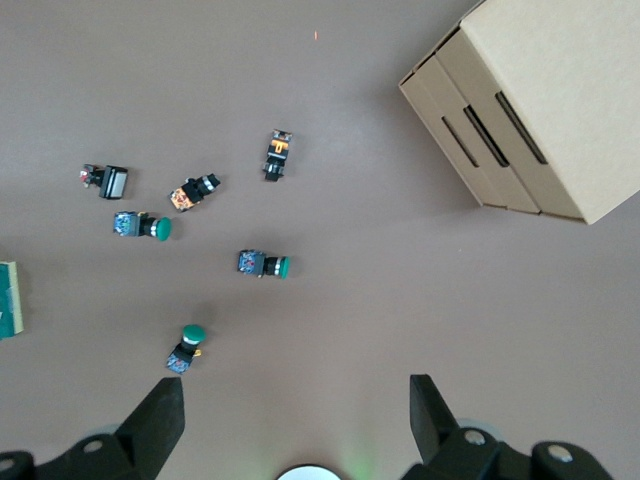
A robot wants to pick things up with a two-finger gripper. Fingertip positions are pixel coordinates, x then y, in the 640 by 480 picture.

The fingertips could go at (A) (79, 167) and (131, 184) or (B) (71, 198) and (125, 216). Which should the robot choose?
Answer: A

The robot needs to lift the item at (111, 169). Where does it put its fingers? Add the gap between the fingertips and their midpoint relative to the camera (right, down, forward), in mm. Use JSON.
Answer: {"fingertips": [[99, 200], [110, 158]], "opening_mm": 69, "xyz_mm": [-341, -98, 603]}

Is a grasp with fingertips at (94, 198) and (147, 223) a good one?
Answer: No

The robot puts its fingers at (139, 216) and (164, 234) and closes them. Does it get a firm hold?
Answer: No

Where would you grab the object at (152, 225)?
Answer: [[144, 241], [148, 207]]

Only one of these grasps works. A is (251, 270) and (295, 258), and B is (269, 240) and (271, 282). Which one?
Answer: B

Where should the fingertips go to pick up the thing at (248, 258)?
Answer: [[262, 279], [267, 246]]

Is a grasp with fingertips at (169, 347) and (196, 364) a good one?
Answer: Yes

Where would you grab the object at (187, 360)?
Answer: [[167, 337], [212, 350]]

